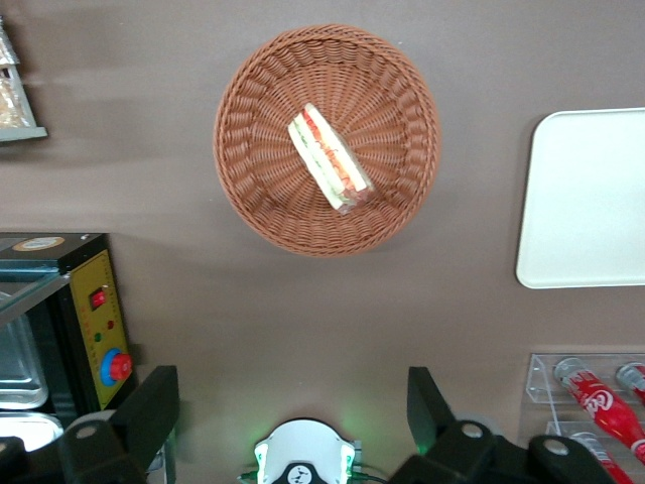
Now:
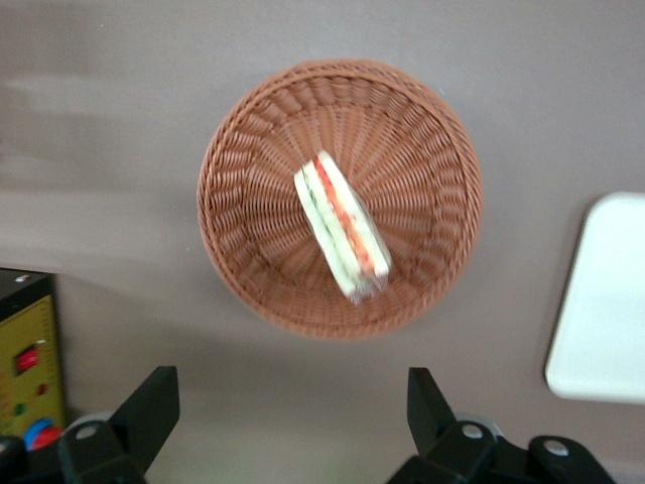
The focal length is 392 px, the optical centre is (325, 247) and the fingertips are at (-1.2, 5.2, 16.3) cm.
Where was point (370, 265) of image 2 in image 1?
[352, 184]
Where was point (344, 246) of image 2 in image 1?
[331, 173]
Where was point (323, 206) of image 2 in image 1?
[312, 146]
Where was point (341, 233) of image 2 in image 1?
[328, 164]
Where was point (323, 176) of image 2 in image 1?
[310, 123]
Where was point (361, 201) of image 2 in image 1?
[343, 140]
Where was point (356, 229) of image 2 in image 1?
[339, 159]
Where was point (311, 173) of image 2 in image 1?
[301, 122]
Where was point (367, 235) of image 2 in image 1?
[348, 163]
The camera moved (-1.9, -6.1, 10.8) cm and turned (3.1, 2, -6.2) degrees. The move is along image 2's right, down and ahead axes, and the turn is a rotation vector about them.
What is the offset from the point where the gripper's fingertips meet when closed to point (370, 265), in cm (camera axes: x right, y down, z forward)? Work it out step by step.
Match in image 1: (352, 184)
Lens distortion: small
Corrected for the turn = (352, 184) rotated by (-3.1, -2, 6.2) degrees = (344, 208)
Disparity in y = 208 - 265 = -57 px
Pixels from centre = 208 - 247 = -39 px
Depth = (focal length · move down - pixels from centre · move ahead) / disparity = (392 · (-6.1) - (-39) · 10.8) / (-57) = (-2391.2 - (-421.2)) / (-57) = -1970 / (-57) = 34.6 cm
Right of the camera = (x - centre x) · depth / focal length = (370 - 325) · 34.6 / 392 = 4.0 cm
Down from the camera = (y - centre y) · depth / focal length = (265 - 247) · 34.6 / 392 = 1.6 cm
Offset = (right, down, depth) - fingertips = (4.0, 1.6, 34.6) - (-1.2, 5.2, 16.3) = (5.2, -3.6, 18.3) cm
If I closed now, would that point be between the fingertips? no
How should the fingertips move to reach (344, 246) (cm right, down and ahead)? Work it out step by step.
Match in image 1: (331, 173)
Lens distortion: small
Corrected for the turn = (331, 173) rotated by (-3.1, -2, 6.2) degrees = (324, 195)
Disparity in y = 195 - 246 = -51 px
Pixels from centre = 195 - 247 = -52 px
Depth = (focal length · move down - pixels from centre · move ahead) / disparity = (392 · (-6.1) - (-52) · 10.8) / (-51) = (-2391.2 - (-561.6)) / (-51) = -1829.6 / (-51) = 35.9 cm
Right of the camera = (x - centre x) · depth / focal length = (344 - 325) · 35.9 / 392 = 1.7 cm
Down from the camera = (y - centre y) · depth / focal length = (246 - 247) · 35.9 / 392 = -0.1 cm
Offset = (right, down, depth) - fingertips = (1.7, -0.1, 35.9) - (-1.2, 5.2, 16.3) = (2.9, -5.3, 19.6) cm
If I closed now, would that point be between the fingertips? no
